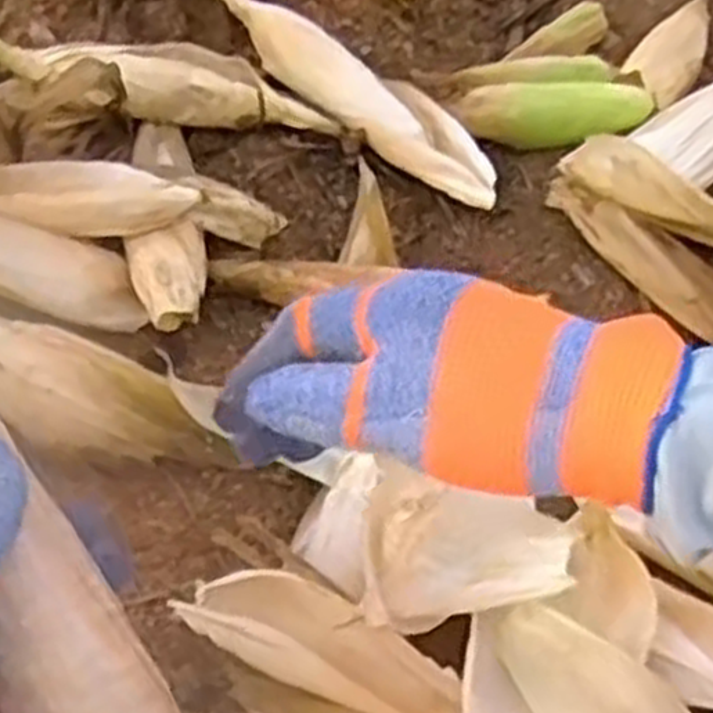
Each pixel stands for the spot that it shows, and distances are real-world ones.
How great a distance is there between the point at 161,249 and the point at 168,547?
8.60 inches

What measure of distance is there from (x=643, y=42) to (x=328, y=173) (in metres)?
0.344

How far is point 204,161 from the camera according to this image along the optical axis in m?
0.931

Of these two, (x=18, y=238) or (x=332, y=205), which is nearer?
(x=18, y=238)

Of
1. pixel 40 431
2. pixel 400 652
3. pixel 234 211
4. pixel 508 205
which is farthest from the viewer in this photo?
pixel 508 205

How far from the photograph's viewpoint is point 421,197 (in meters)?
0.956

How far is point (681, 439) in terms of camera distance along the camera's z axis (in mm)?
286

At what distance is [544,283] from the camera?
93.8 centimetres

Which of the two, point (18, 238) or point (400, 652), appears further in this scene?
point (18, 238)

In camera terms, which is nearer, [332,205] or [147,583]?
[147,583]

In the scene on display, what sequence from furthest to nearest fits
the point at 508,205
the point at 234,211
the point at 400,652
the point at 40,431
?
the point at 508,205 > the point at 234,211 > the point at 40,431 > the point at 400,652

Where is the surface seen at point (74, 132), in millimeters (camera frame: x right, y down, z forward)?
(-234, -186, 909)

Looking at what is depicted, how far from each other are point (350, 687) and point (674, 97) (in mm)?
616

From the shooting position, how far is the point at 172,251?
815mm

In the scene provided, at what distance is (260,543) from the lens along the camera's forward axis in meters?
0.750

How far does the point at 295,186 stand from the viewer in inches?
36.31

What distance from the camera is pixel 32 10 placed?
0.984 meters

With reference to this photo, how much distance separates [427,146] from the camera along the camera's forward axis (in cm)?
91.9

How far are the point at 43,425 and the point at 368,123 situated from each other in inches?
14.64

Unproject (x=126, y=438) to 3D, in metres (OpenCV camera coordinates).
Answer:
(-0.161, 0.057, 0.769)

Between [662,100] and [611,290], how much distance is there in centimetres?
20.5

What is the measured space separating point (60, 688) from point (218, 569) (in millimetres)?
433

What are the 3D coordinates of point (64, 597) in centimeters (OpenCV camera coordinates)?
(-8.7, 7.1, 32.6)
